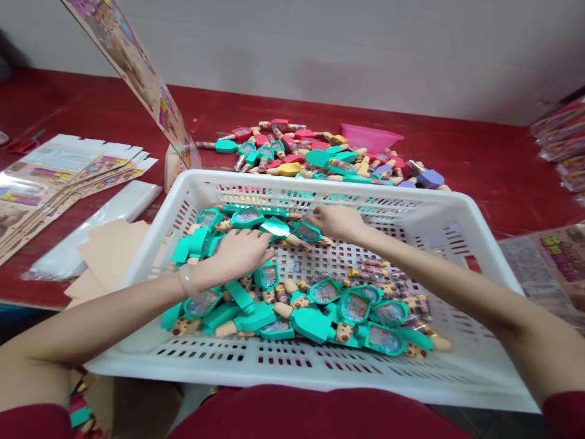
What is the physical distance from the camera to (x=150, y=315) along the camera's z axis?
20.7 cm

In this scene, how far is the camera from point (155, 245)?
29.9 centimetres

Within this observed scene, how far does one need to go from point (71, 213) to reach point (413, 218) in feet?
3.04

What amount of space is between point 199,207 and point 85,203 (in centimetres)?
36.8

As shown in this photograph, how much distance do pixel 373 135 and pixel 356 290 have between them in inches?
25.22

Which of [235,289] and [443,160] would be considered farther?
[443,160]

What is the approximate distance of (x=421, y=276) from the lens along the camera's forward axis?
0.948ft

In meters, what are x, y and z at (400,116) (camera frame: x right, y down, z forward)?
(0.445, -0.568, 0.857)

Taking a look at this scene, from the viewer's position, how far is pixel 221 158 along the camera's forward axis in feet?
2.15

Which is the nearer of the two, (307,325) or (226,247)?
(226,247)

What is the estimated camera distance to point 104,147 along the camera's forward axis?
1.877ft

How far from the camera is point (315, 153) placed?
534 millimetres

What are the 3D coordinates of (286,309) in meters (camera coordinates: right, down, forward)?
(-0.015, 0.236, 0.381)

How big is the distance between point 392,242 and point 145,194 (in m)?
0.63

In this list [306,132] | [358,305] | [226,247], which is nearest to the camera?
[226,247]

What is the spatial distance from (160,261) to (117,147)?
597 mm

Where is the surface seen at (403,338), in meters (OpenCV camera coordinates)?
(0.200, 0.289, 0.374)

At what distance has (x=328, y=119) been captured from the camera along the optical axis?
0.89 m

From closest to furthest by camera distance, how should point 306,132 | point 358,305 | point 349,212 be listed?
point 349,212 → point 358,305 → point 306,132

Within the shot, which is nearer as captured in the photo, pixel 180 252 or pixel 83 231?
pixel 180 252

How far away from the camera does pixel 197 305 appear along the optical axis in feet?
1.14

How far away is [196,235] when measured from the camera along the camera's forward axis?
38.0 cm

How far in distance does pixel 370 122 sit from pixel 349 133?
26.8 cm
